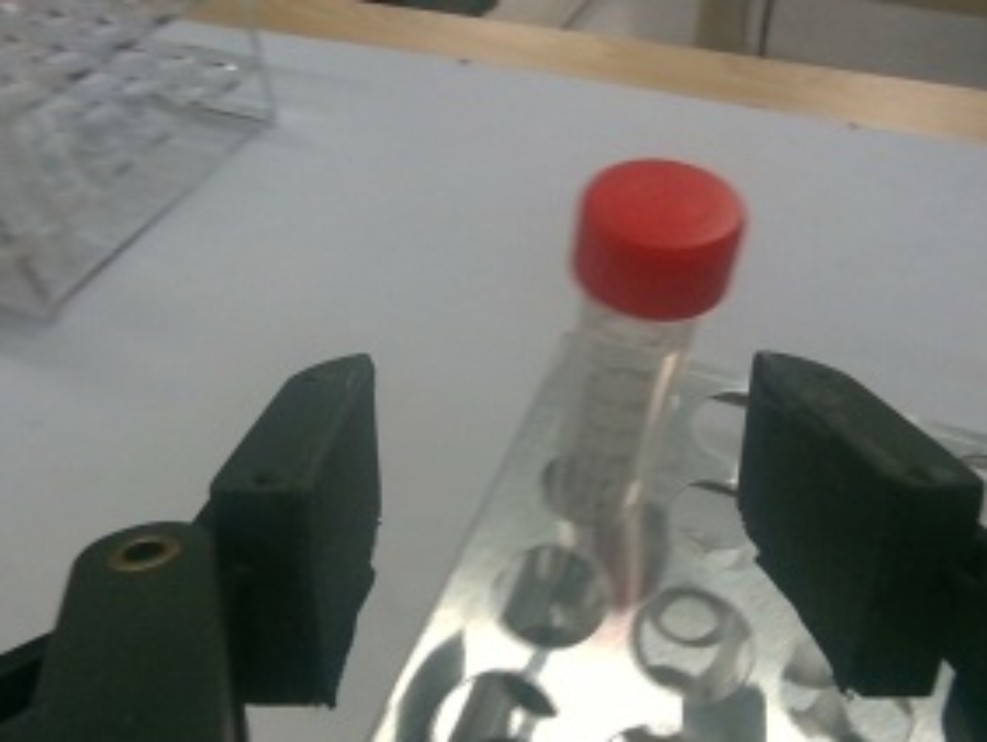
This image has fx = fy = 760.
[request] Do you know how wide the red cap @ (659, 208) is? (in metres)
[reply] 0.02
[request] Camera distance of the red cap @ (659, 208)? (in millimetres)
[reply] 93
